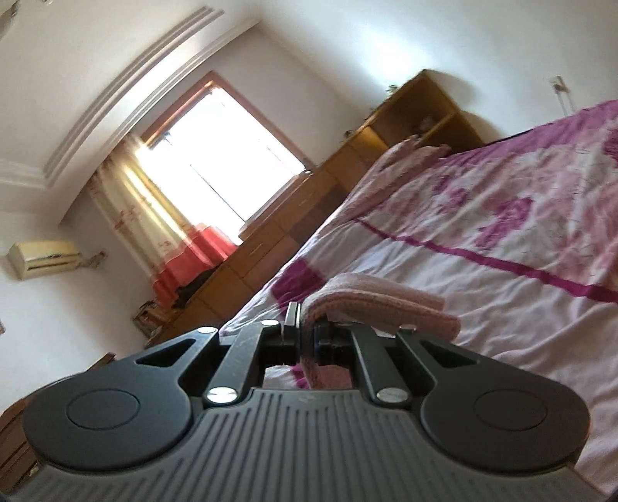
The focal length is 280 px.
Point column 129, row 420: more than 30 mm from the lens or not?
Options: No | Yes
Yes
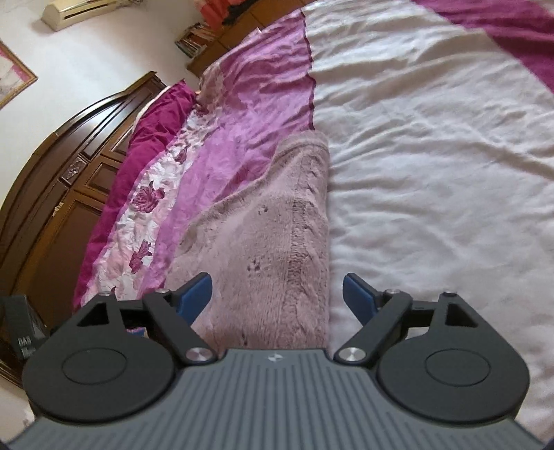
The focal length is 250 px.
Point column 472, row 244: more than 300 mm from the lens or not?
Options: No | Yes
No
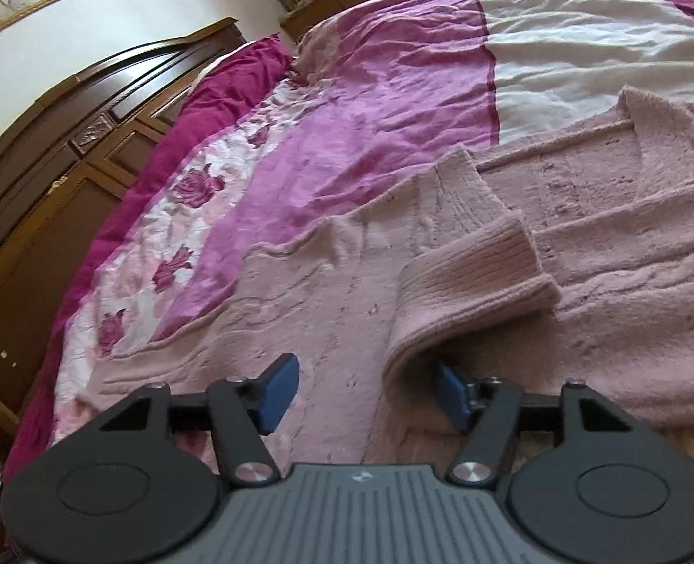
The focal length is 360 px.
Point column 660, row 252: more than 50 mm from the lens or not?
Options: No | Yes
Yes
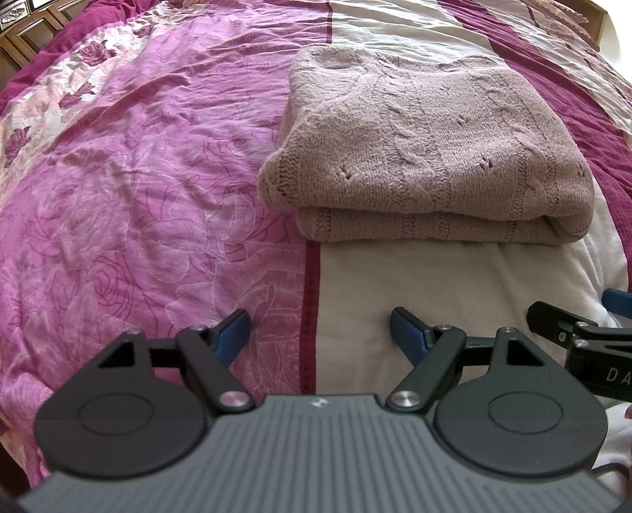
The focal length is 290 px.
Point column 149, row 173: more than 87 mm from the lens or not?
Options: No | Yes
Yes
